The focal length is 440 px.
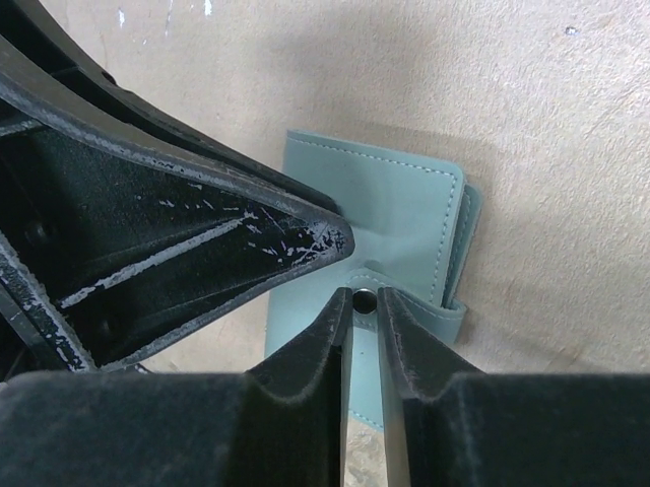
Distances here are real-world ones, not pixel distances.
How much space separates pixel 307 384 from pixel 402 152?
9.0cm

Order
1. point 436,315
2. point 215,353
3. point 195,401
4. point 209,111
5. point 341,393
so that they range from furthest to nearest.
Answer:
point 215,353 → point 209,111 → point 436,315 → point 341,393 → point 195,401

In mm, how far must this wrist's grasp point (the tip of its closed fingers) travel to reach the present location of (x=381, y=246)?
18

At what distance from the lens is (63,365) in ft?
0.377

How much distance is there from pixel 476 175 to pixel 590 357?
2.64 inches

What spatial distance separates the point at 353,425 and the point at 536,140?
14.8 cm

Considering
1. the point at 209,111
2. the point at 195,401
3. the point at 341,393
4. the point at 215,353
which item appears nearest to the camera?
the point at 195,401

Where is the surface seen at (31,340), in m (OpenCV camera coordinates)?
(-0.069, 0.023, 0.110)

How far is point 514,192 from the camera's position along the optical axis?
132 mm

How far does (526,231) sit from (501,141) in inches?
1.14

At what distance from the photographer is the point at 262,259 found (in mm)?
131

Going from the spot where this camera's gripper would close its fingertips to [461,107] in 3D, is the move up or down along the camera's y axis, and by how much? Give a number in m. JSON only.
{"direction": "up", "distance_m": 0.061}

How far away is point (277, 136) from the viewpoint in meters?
0.190

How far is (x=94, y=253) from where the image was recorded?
117 millimetres

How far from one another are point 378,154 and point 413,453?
10.6cm

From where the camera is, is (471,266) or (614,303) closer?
(614,303)

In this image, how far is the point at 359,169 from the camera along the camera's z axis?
15.0 centimetres

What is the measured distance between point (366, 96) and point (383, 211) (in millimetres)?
44

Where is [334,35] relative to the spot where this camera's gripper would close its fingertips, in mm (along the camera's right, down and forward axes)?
(-10, -93, 11)

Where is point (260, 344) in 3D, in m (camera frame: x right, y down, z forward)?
(-0.033, 0.053, 0.234)

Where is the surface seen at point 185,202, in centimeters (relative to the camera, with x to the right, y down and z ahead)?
(-3.6, -1.1, 11.8)

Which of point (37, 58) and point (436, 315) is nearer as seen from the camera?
point (37, 58)

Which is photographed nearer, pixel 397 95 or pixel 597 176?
pixel 597 176

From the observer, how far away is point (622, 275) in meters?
0.117

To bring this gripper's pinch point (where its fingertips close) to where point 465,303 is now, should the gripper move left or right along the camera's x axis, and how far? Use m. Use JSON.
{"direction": "right", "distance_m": 0.036}

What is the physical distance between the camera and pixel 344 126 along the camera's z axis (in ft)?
0.548

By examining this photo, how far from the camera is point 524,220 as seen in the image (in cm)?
13.1
